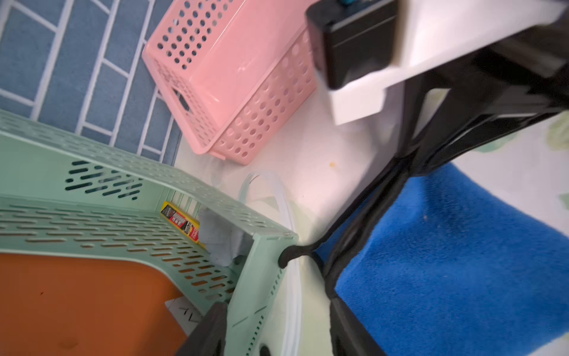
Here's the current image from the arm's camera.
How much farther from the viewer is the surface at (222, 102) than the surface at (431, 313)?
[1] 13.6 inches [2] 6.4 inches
2
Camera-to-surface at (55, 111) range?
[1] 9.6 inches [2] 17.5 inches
1
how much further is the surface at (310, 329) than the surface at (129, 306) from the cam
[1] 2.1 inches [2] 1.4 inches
2
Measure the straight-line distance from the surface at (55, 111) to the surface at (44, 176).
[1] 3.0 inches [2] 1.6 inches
1
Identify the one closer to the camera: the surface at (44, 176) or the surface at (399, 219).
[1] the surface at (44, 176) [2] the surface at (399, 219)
2
